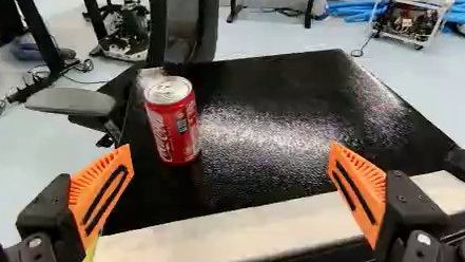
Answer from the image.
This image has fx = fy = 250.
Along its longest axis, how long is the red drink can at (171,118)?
11.5 centimetres.

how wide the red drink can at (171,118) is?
5.3 centimetres.

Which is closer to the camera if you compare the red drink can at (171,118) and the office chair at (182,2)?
The red drink can.

